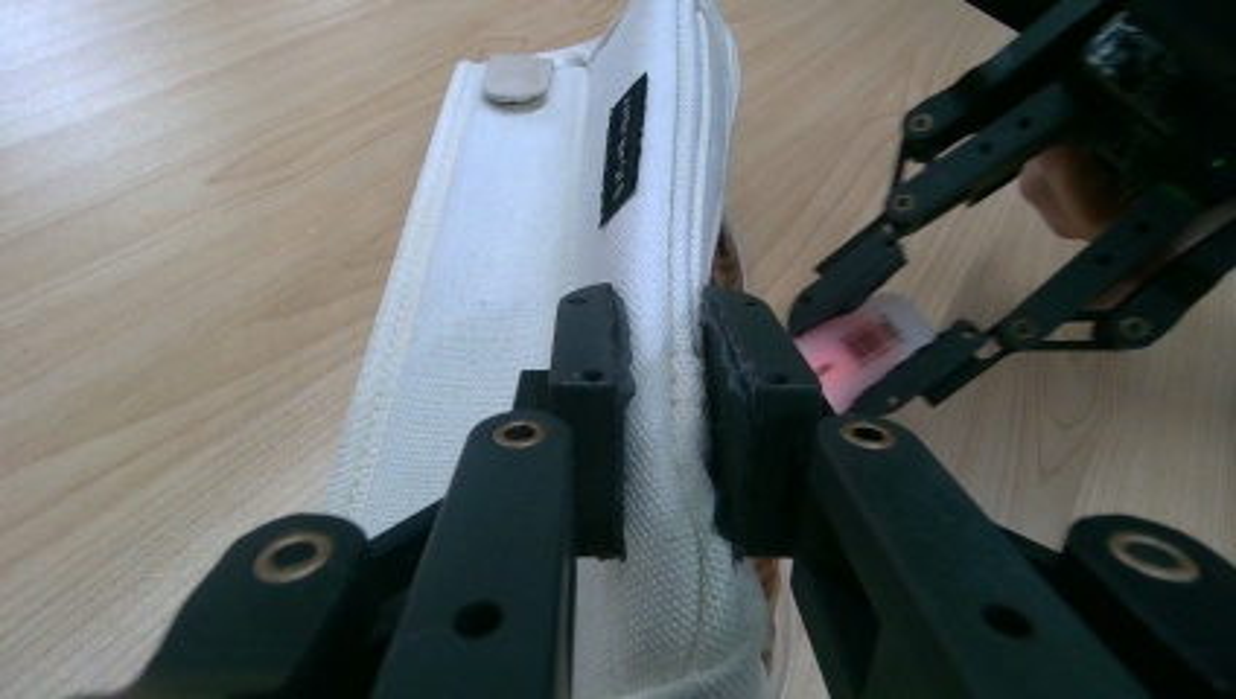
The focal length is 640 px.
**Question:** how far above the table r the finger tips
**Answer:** 84 mm

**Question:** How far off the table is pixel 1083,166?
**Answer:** 87 mm

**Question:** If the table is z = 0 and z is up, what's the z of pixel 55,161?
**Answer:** 0 mm

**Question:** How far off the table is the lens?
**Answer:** 173 mm

